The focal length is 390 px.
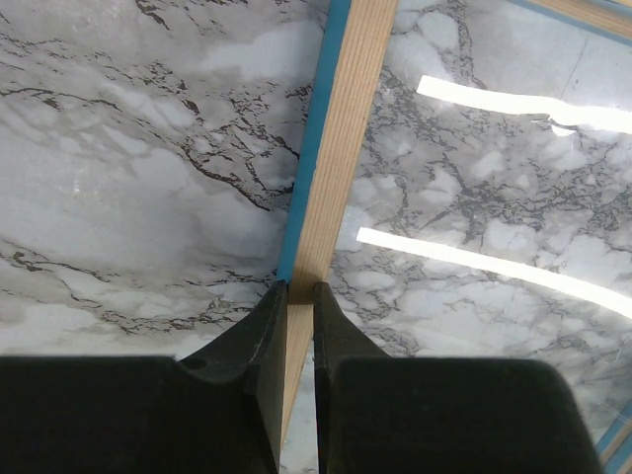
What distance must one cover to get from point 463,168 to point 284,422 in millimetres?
154

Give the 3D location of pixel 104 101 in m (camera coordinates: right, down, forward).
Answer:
(-0.067, -0.044, 0.119)

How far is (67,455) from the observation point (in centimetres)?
2.9

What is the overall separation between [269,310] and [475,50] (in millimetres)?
122

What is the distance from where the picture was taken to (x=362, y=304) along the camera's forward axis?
18.6 cm

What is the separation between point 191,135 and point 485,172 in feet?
0.41

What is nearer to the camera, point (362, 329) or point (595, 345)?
point (362, 329)

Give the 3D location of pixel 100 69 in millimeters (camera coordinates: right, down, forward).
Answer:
(-66, -52, 115)

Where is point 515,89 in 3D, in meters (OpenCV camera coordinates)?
(0.080, -0.062, 0.156)

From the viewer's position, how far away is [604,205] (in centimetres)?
20.1

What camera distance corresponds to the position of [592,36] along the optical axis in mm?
155

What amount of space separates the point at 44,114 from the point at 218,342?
0.09 m

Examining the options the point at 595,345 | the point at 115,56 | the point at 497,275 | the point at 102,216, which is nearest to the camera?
the point at 115,56

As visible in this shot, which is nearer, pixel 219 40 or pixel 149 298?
pixel 219 40

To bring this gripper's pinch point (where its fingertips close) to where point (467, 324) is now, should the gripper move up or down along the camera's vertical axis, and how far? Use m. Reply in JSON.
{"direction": "down", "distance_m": 0.027}

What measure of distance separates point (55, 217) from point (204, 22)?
0.268ft

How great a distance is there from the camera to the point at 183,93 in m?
0.12

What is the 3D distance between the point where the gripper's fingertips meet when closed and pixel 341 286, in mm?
33

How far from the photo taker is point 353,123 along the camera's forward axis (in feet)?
0.44

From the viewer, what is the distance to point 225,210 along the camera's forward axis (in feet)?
0.48

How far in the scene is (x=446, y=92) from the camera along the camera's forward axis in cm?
14.9

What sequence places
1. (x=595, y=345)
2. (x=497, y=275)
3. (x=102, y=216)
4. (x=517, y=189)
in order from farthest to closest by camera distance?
(x=595, y=345)
(x=497, y=275)
(x=517, y=189)
(x=102, y=216)

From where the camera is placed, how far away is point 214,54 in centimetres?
12.2

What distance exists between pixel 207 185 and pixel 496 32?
0.398 feet

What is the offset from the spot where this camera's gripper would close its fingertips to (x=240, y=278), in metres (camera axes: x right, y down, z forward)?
(-0.026, -0.003, 0.012)

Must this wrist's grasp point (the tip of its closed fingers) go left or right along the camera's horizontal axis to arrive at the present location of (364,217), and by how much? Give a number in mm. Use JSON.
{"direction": "right", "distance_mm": 26}

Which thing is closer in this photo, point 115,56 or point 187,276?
point 115,56
